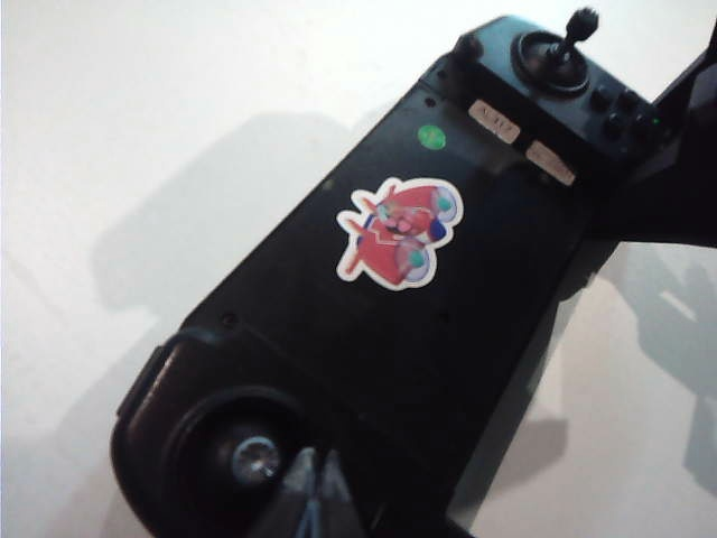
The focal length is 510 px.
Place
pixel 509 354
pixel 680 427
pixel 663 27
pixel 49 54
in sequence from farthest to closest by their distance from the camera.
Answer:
pixel 663 27, pixel 680 427, pixel 49 54, pixel 509 354

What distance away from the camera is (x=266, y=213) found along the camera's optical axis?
174 mm

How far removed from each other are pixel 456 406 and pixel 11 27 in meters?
0.19

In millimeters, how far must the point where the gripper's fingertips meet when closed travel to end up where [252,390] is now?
27

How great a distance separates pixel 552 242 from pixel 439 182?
0.04 metres

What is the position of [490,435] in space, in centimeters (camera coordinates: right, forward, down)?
(4.1, 17.0, 5.5)

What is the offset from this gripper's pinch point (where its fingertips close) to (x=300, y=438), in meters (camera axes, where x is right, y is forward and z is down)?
(-0.006, 0.019, 0.000)

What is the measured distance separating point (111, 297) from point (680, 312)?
0.721 feet

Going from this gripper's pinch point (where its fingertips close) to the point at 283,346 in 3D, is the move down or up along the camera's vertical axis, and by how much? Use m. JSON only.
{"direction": "up", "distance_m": 0.019}

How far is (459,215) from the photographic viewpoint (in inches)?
6.45

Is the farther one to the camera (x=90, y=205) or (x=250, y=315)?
(x=90, y=205)

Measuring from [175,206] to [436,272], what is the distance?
0.283 ft

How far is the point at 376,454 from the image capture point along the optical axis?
11.9 centimetres

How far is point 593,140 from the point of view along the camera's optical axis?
0.18m

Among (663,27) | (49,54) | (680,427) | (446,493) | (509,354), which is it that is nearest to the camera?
(446,493)

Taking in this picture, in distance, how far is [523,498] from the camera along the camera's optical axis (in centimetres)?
16.5

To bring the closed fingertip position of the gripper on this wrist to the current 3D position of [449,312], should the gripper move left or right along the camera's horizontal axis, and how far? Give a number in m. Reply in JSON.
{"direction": "right", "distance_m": 0.033}

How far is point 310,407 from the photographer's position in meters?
0.12

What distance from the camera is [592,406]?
0.613 feet

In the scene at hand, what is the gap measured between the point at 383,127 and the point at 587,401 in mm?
123

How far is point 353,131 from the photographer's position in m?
0.20

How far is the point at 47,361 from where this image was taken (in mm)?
137

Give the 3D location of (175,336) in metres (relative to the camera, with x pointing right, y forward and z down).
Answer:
(-0.044, 0.118, 0.015)

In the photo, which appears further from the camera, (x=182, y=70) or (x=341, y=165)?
(x=182, y=70)

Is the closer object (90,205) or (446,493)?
(446,493)

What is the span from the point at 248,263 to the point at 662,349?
171 millimetres

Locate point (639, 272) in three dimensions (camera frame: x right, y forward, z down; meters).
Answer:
(0.116, 0.220, 0.001)
